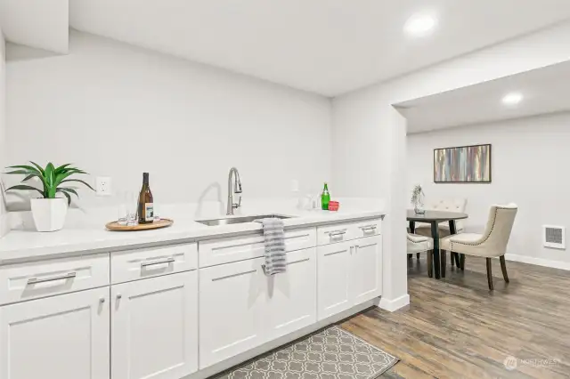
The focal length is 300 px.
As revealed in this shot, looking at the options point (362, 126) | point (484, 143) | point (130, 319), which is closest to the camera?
point (130, 319)

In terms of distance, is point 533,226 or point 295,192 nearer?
point 295,192

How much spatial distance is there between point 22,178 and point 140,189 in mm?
609

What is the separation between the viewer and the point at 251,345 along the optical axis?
190 centimetres

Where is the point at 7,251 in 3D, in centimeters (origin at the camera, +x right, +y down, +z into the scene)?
(-107, 24, 117)

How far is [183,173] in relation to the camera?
7.39 ft

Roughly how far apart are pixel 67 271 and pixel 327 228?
1.63m

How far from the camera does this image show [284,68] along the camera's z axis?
2471 mm

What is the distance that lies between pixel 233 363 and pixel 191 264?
0.76 metres

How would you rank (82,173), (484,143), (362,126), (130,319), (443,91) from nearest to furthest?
(130,319), (82,173), (443,91), (362,126), (484,143)

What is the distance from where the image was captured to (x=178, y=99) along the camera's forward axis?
7.36 feet

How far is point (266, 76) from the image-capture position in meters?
2.64

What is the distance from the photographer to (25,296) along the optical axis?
123 cm

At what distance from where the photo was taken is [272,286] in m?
2.00

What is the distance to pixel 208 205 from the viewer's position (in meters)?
2.35

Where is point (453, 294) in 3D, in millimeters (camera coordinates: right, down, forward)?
(1713, 1071, 3082)

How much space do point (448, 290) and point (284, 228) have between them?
2226mm

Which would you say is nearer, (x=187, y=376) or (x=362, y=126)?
(x=187, y=376)

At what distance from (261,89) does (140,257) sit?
1.81m

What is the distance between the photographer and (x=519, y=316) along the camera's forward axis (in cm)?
260

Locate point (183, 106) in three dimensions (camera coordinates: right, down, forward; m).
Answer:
(-0.76, -0.62, 2.27)

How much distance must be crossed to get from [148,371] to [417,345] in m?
1.73

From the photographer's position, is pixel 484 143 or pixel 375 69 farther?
pixel 484 143
